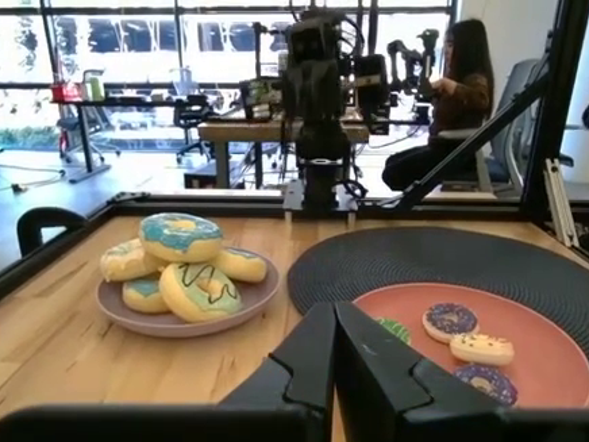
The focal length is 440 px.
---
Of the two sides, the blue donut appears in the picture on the left.
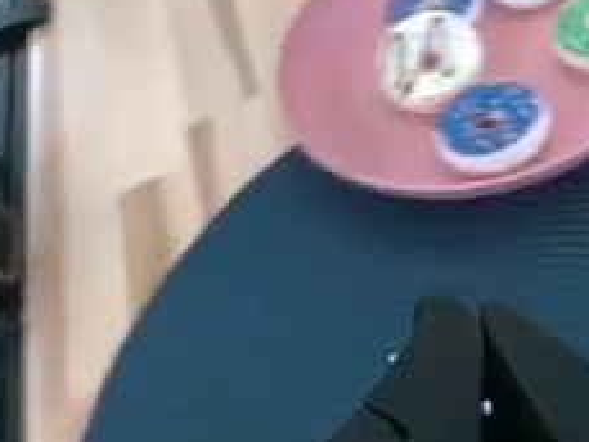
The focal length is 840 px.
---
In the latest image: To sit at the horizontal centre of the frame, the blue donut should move left.
